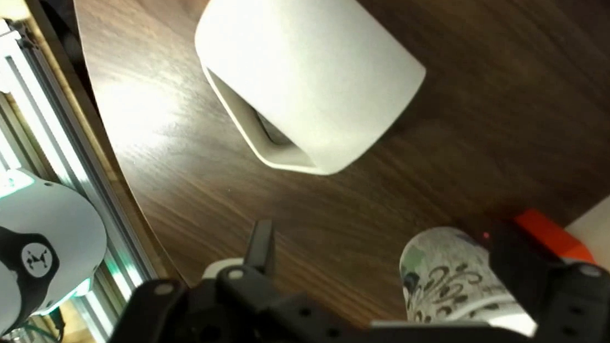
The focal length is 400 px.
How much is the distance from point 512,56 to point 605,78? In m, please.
Best guess: 0.065 metres.
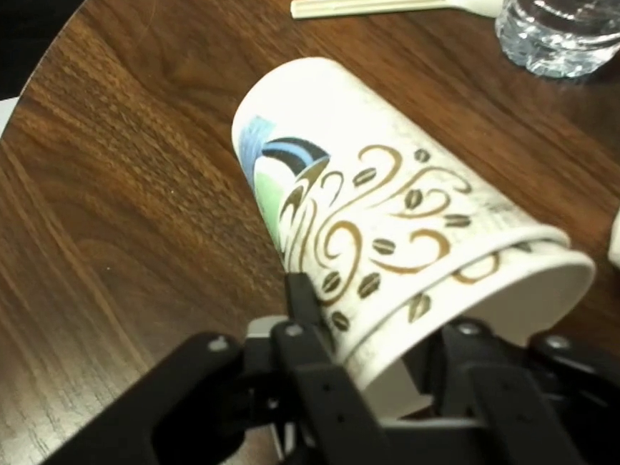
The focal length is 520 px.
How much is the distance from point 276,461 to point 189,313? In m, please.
Best guess: 0.067 metres.
